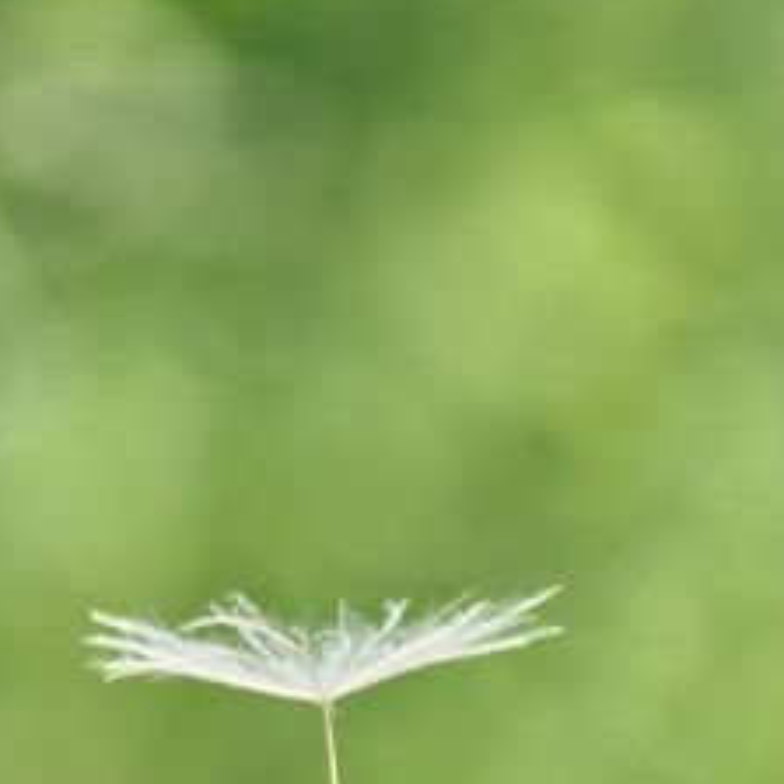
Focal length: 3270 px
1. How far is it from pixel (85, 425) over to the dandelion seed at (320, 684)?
Straight line: 0.018 m.
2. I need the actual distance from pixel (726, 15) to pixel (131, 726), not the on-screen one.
Somewhere around 0.030 m.
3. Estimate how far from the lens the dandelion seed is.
It's 0.091 m away.
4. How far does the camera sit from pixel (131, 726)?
0.104 m, roughly.
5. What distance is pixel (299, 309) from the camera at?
It's 0.106 m away.
